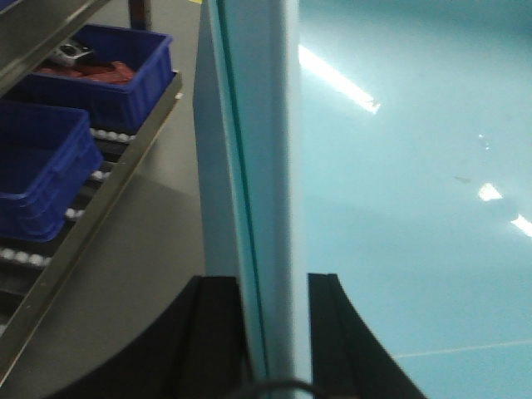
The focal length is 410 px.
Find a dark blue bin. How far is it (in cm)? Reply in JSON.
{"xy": [32, 193], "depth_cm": 86.6}
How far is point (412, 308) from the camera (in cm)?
20.8
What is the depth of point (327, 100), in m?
0.230
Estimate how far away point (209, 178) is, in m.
0.181
